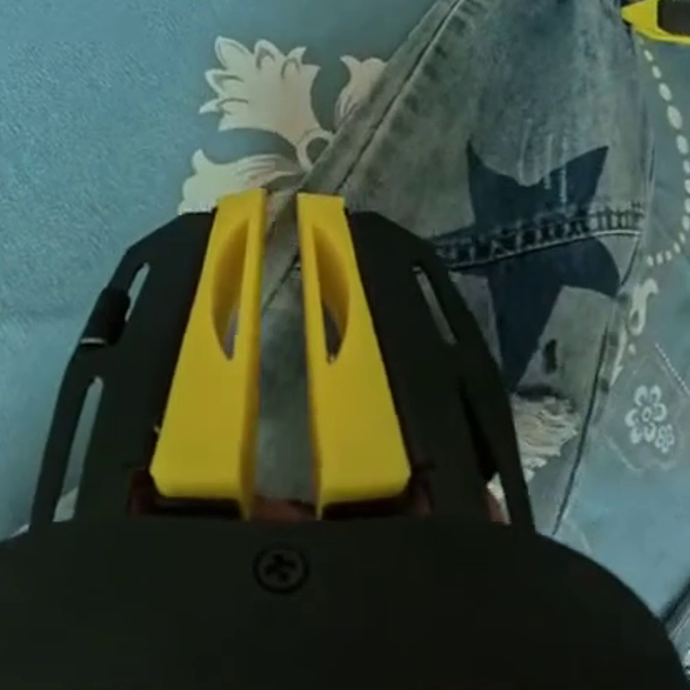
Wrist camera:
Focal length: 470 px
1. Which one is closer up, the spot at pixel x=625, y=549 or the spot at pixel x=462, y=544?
The spot at pixel x=462, y=544.
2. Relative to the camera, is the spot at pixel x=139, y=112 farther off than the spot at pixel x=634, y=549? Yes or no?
No.
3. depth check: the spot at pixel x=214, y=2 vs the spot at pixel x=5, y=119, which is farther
The spot at pixel x=214, y=2.
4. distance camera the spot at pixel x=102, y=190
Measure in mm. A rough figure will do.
About 158mm.
